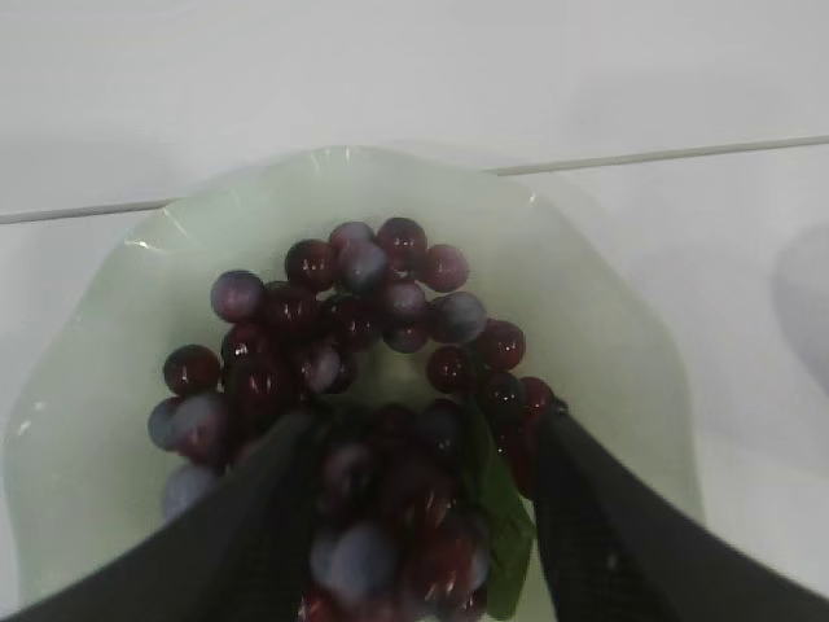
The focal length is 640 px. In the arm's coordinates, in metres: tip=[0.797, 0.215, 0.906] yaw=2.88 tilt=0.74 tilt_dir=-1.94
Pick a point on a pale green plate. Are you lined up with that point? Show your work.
Pale green plate: at (84, 469)
Spot straight below the gripper: (403, 481)
Gap right in the image ≈ -0.101 m
Gap up in the image ≈ 0.005 m
Image right, in the arm's axes = (cos(yaw), sin(yaw)) = (cos(2.88), sin(2.88)) = (-0.966, 0.259)
Image up, in the arm's axes = (-sin(yaw), cos(yaw)) = (-0.259, -0.966)
Move = gap right × image right + gap up × image up = -0.101 × (-0.966, 0.259) + 0.005 × (-0.259, -0.966) = (0.096, -0.031) m
Target = tip + move = (0.797, 0.215) + (0.096, -0.031) = (0.893, 0.184) m
Length of the move = √(0.096² + (-0.031)²) = 0.101 m
Lined up (within 0.02 m)? 0.101 ≥ 0.02, so no
